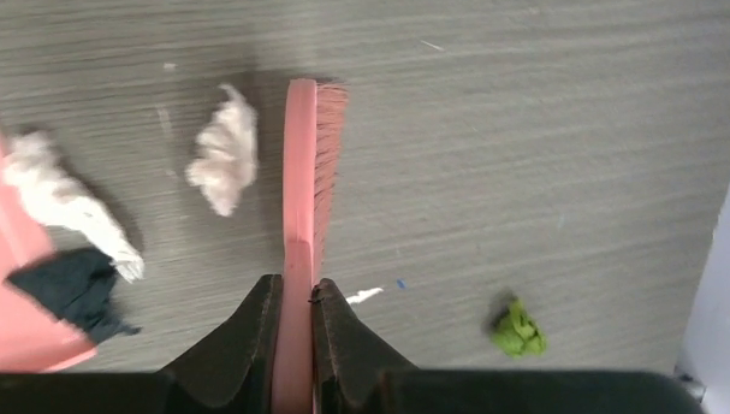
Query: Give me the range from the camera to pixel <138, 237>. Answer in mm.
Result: 247 millimeters.
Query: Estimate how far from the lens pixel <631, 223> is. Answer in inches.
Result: 14.7 inches.
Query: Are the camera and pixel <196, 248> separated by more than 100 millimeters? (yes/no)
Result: Yes.
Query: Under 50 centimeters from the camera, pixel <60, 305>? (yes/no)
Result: Yes.
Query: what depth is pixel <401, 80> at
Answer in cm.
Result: 27.3 centimeters.
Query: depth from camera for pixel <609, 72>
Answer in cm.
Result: 32.2 centimeters.
